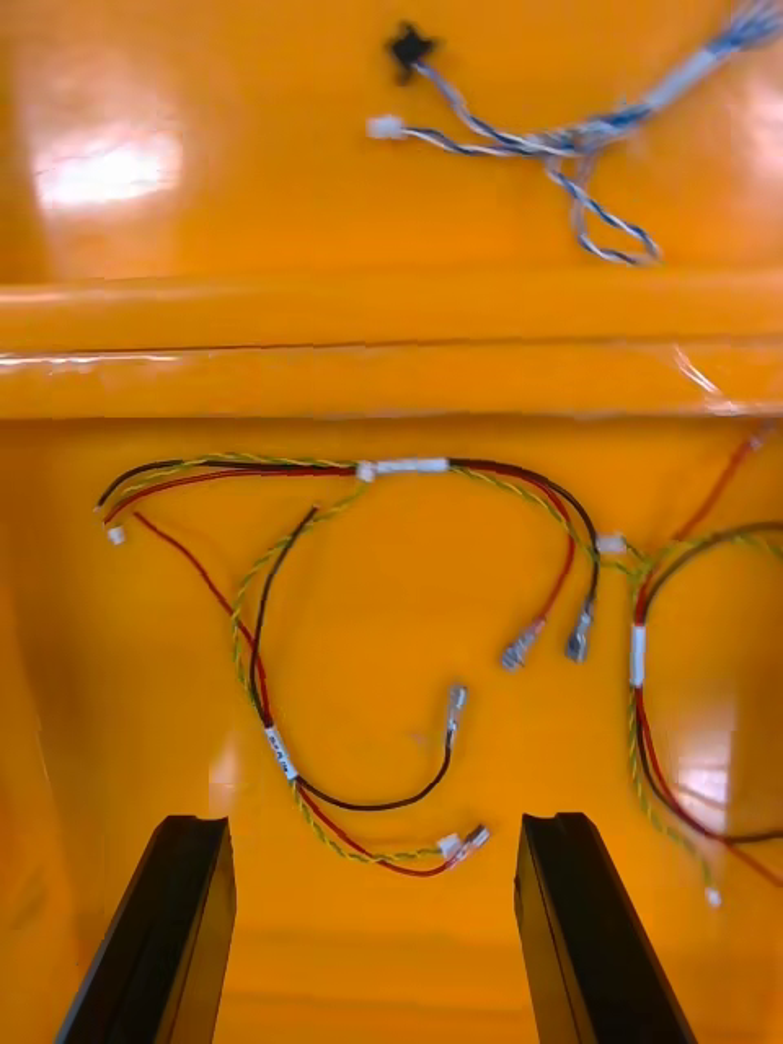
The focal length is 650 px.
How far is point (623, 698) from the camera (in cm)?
23.0
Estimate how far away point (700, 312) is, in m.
0.135
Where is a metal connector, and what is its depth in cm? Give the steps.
Location: (517, 650)
Edge pixels: (504, 667), (542, 629)
Size in the image = sqrt((542 - 504)^2 + (667 - 629)^2) = 54 px
Real size: about 1.9 cm
Depth = focal length * real size / size in the image = 650 * 1.9 / 54 = 22.9 cm
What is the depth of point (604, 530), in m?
0.214
